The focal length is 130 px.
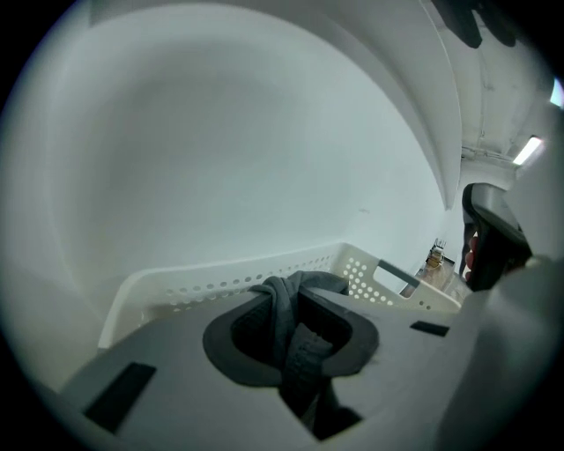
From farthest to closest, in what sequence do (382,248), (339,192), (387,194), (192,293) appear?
1. (382,248)
2. (387,194)
3. (339,192)
4. (192,293)

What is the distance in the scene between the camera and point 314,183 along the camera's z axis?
7.48 inches

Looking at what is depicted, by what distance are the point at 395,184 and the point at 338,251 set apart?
0.857ft

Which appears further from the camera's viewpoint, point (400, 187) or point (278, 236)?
point (400, 187)

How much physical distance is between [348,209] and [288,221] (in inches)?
5.11

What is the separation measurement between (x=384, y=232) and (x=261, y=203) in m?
0.39

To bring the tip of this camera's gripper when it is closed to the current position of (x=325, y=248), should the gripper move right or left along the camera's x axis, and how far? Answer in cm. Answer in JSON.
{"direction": "right", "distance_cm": 6.7}

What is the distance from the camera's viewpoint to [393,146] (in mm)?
247

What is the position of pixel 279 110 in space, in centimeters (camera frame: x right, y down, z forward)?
(-0.5, -13.9, 13.3)

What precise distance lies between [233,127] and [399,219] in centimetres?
54.3

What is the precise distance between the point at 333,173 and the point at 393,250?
19.40 inches

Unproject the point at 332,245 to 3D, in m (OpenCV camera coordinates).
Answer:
(0.092, 0.040, 0.243)

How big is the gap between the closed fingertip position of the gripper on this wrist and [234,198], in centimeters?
11.5

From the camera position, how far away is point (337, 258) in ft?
0.85

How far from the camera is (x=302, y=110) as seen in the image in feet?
0.47

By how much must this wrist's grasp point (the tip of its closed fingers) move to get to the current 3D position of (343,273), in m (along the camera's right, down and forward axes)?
(0.115, 0.049, 0.145)

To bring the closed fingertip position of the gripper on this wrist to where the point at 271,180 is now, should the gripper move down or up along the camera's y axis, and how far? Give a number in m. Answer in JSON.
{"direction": "up", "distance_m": 0.109}

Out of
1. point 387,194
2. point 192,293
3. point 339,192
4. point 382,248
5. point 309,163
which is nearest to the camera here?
point 192,293

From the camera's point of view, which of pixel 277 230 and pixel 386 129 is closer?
pixel 277 230

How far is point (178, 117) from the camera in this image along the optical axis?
94 millimetres

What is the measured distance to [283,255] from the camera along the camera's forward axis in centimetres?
18.8

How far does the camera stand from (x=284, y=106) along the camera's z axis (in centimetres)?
13.3

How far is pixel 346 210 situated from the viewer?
0.790 ft

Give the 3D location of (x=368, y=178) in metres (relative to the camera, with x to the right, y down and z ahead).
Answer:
(0.175, -0.095, 0.240)

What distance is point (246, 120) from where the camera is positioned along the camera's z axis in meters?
0.12

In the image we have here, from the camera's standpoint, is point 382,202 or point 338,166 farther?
point 382,202

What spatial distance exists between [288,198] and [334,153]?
10.4cm
